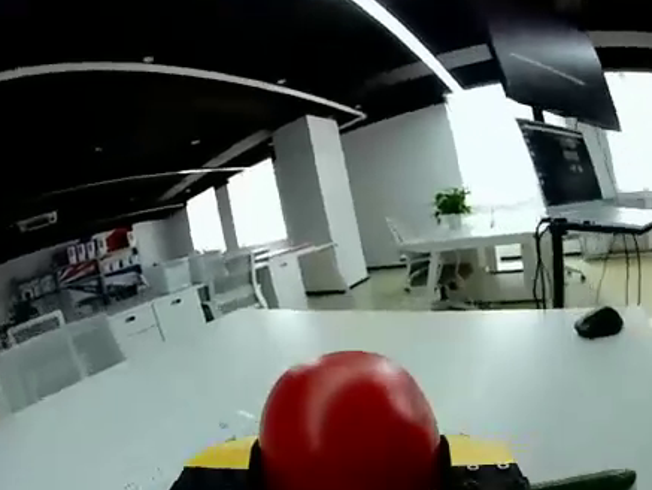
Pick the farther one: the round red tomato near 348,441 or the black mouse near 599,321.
The black mouse.
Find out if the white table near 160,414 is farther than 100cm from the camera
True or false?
False.
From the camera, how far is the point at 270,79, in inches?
About 119in.
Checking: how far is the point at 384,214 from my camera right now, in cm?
About 483cm.
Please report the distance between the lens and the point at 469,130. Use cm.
About 387cm.
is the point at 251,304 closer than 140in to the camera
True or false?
True.
